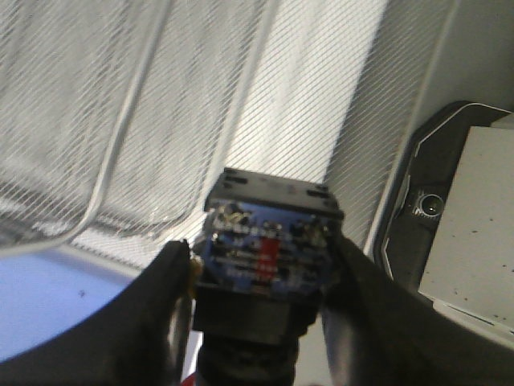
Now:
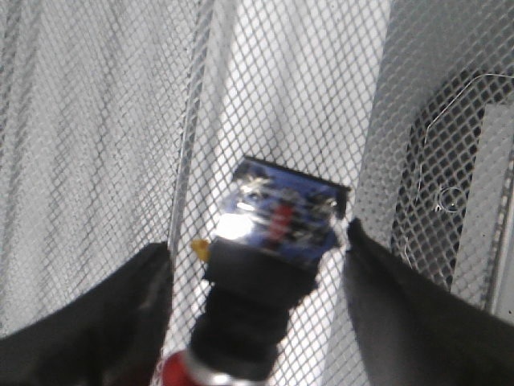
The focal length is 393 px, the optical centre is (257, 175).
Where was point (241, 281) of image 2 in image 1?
moved
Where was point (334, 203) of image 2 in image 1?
moved
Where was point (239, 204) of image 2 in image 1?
moved
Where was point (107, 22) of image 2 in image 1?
out of view
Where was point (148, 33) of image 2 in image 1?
out of view
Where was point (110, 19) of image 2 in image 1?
out of view
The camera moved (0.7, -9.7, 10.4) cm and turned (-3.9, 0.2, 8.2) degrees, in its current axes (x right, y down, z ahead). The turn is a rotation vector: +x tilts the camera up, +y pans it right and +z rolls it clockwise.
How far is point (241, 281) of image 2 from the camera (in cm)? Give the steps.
In image 1: it moved, so can't triangulate
Estimated depth ~ 11.0 cm
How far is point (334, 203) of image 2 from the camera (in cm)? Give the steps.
In image 1: it moved, so can't triangulate
Estimated depth ~ 10.8 cm
